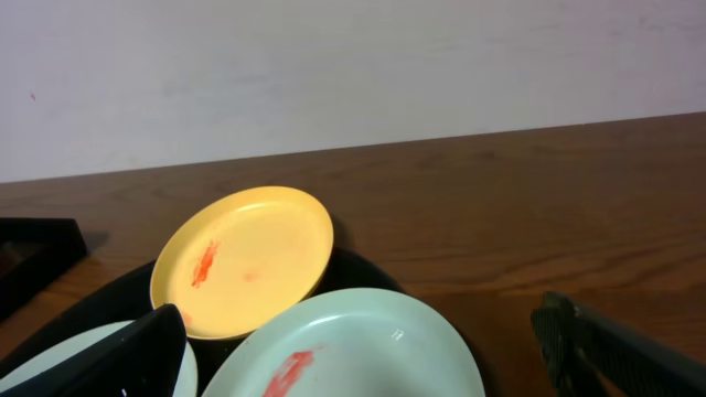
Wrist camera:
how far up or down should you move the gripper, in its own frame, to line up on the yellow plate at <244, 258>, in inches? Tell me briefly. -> It's 5.4 inches down in the gripper's frame.
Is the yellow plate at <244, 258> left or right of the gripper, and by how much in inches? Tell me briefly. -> 4.3 inches to the left.
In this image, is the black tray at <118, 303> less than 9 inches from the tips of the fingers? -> No.
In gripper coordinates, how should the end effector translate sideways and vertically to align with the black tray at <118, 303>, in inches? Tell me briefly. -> Shift 9.3 inches to the left and 7.0 inches down.
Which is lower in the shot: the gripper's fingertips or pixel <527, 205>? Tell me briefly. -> The gripper's fingertips are lower in the shot.
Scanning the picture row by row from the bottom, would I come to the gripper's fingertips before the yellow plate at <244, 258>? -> Yes.
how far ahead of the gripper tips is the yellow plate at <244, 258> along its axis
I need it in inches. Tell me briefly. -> About 9.2 inches, forward only.
